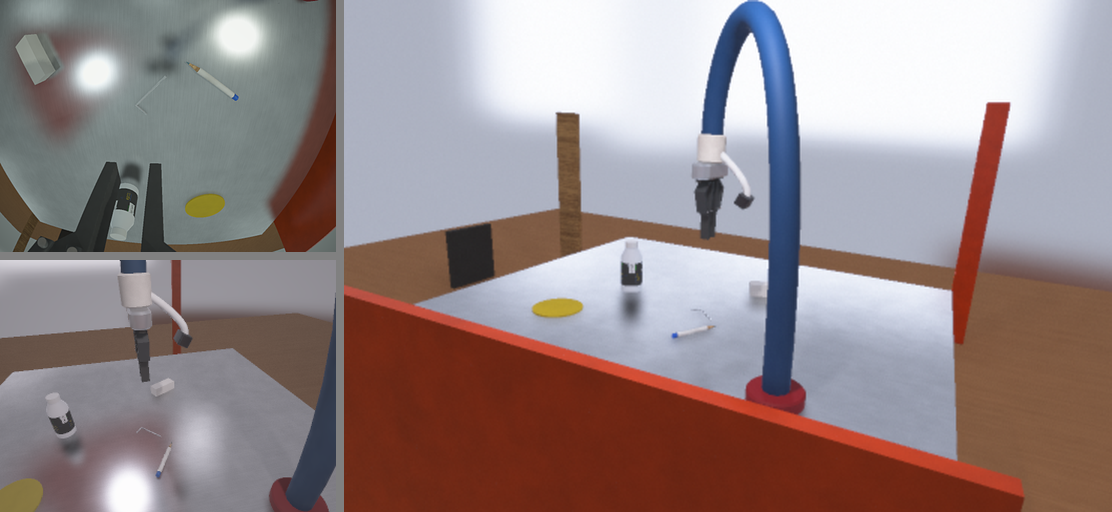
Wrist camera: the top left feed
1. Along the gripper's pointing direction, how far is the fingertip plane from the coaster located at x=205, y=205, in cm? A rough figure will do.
around 17 cm
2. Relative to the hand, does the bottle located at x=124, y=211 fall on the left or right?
left
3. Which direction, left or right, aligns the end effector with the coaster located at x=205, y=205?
right
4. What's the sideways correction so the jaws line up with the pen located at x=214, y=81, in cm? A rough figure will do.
right: 9 cm
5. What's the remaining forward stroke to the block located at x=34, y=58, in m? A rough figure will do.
around 0.14 m
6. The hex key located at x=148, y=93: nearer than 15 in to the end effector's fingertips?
yep
